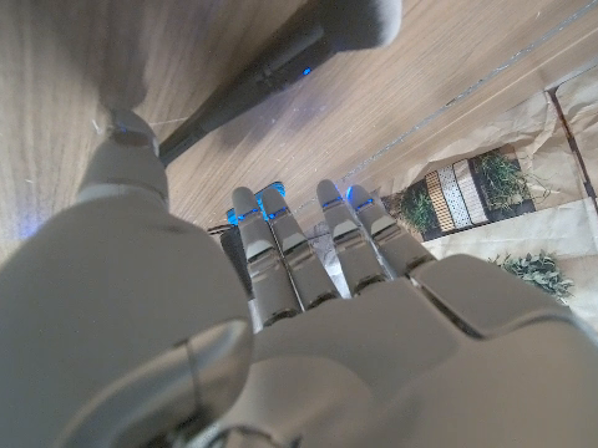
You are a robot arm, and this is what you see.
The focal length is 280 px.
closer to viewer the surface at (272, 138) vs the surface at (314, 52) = The surface at (314, 52)
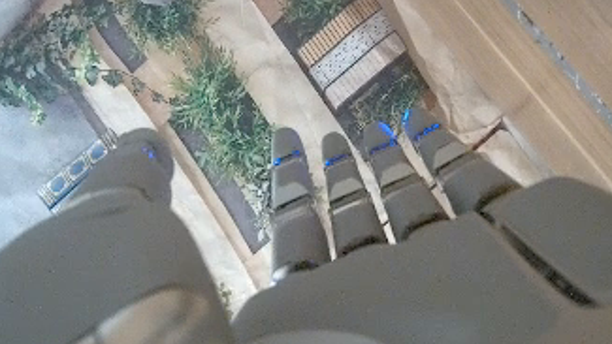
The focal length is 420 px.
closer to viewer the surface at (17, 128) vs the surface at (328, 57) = The surface at (328, 57)
